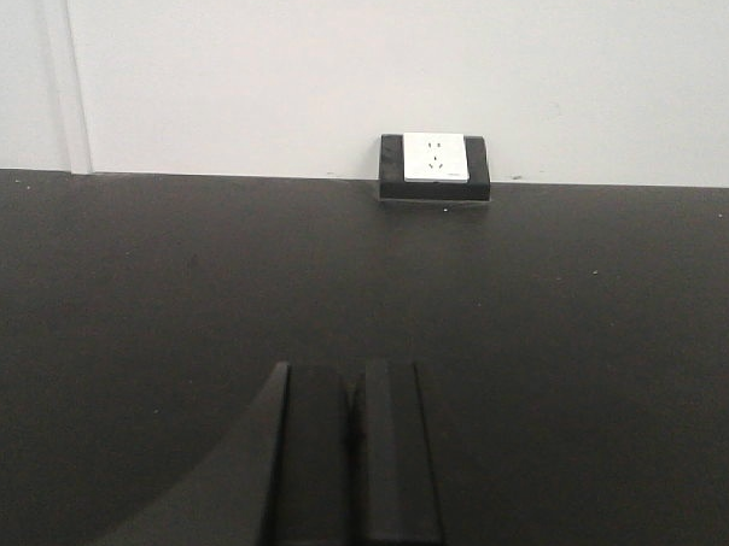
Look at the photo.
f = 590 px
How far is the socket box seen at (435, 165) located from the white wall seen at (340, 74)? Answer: 17.7 centimetres
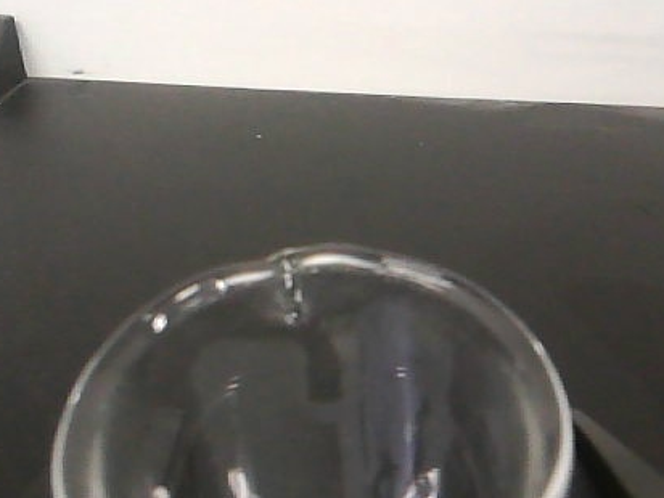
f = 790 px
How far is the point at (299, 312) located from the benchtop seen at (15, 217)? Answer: 56.0 centimetres
